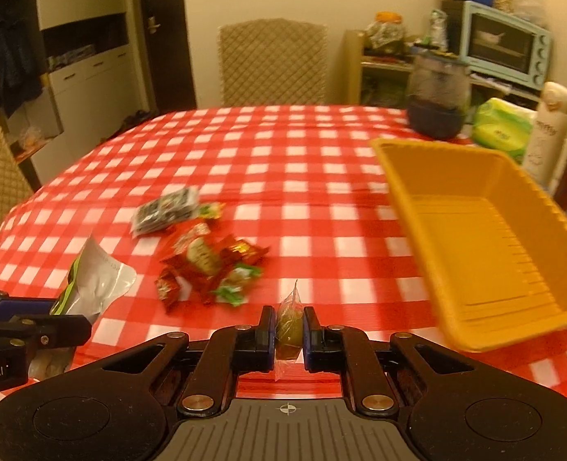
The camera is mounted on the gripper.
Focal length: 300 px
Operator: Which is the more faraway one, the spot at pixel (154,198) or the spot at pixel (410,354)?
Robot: The farther one is the spot at pixel (154,198).
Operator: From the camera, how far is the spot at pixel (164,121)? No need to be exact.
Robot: Close to 64 centimetres.
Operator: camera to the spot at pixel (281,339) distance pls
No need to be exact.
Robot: Approximately 11 centimetres.
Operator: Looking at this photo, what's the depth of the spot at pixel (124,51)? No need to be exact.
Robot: Around 232 centimetres.
